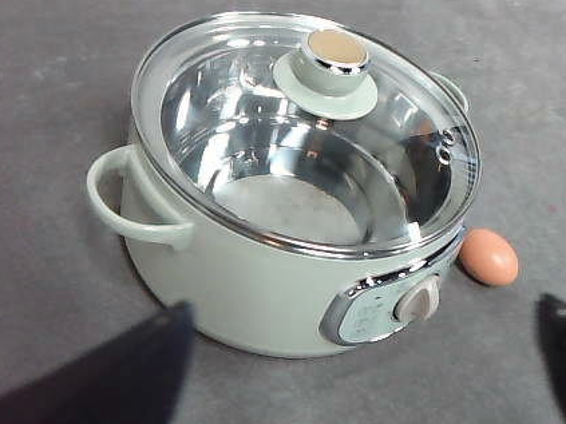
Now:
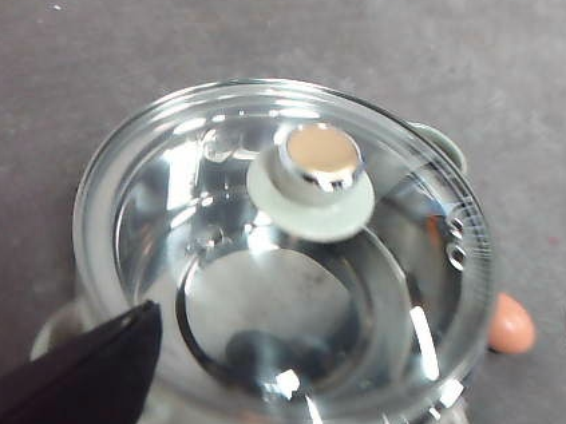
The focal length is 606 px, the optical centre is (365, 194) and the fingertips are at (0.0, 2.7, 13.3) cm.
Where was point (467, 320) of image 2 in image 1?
[451, 212]
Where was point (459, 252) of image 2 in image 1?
[446, 152]
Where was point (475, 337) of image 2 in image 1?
[455, 221]
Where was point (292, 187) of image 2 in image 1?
[308, 73]
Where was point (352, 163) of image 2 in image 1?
[360, 61]
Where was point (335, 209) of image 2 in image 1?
[342, 96]
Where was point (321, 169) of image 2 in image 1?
[333, 60]
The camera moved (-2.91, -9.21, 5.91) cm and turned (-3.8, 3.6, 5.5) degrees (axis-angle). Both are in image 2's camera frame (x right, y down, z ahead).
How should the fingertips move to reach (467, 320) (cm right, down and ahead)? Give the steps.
Same point in image 1: (451, 212)
Lens distortion: small
With the camera's turn undone = (451, 212) rotated by (3.8, -3.6, -5.5) degrees = (412, 165)
Disparity in y = 165 - 320 = -155 px
Pixels from centre = 165 - 194 = -29 px
Depth = (focal length · move down - pixels from centre · move ahead) / disparity = (606 · (-9.21) - (-29) · 5.91) / (-155) = (-5581.26 - (-171.39)) / (-155) = -5409.87 / (-155) = 34.9 cm
Right of the camera = (x - centre x) · depth / focal length = (467 - 365) · 34.9 / 606 = 5.9 cm
Down from the camera = (y - centre y) · depth / focal length = (320 - 194) · 34.9 / 606 = 7.3 cm
Offset = (right, down, depth) - fingertips = (5.9, 7.3, 34.9) - (0.0, 2.7, 13.3) = (5.9, 4.6, 21.6) cm
Would closing now pinch that exact spot? no
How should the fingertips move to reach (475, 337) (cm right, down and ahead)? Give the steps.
Same point in image 1: (455, 221)
Lens distortion: small
With the camera's turn undone = (455, 221) rotated by (3.8, -3.6, -5.5) degrees = (417, 174)
Disparity in y = 174 - 337 = -163 px
Pixels from centre = 174 - 194 = -20 px
Depth = (focal length · move down - pixels from centre · move ahead) / disparity = (606 · (-9.21) - (-20) · 5.91) / (-163) = (-5581.26 - (-118.2)) / (-163) = -5463.06 / (-163) = 33.5 cm
Right of the camera = (x - centre x) · depth / focal length = (475 - 365) · 33.5 / 606 = 6.1 cm
Down from the camera = (y - centre y) · depth / focal length = (337 - 194) · 33.5 / 606 = 7.9 cm
Offset = (right, down, depth) - fingertips = (6.1, 7.9, 33.5) - (0.0, 2.7, 13.3) = (6.1, 5.2, 20.2) cm
Would closing now pinch that exact spot? no
